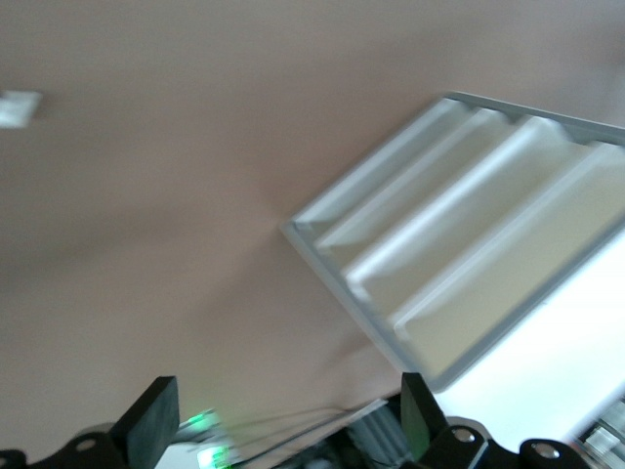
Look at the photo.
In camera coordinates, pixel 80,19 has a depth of 29.8 cm.
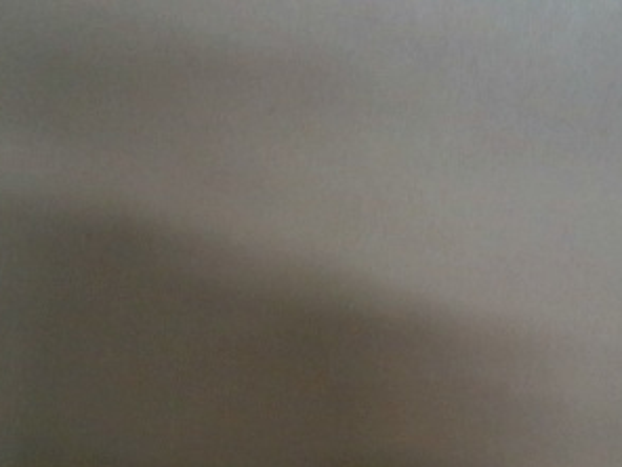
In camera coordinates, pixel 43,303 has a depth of 32.6 cm.
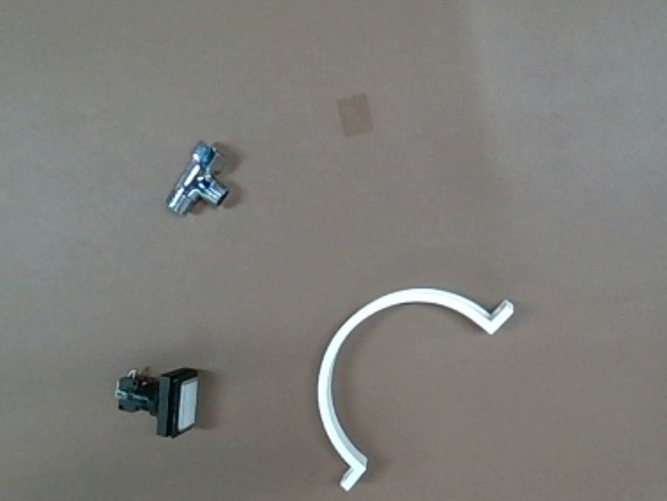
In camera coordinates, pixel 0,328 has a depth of 58.8 cm.
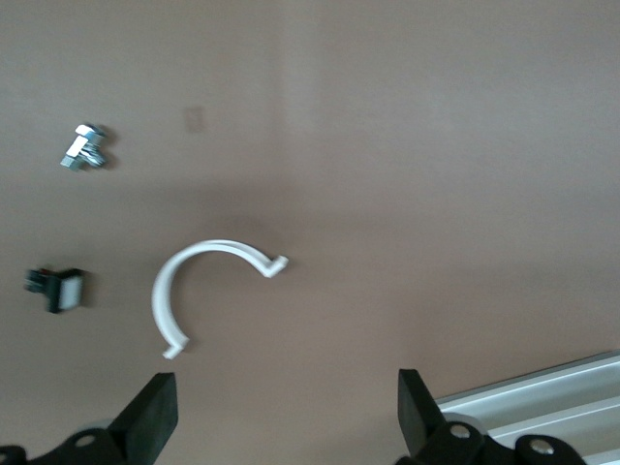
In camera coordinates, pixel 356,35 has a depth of 40.2 cm.
